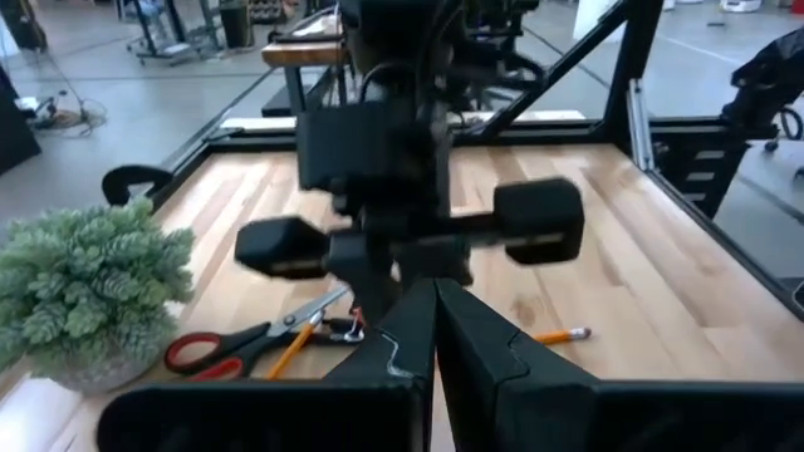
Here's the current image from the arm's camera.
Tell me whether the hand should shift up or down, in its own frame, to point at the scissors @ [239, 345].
down
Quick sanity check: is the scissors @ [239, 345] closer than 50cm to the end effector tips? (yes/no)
yes
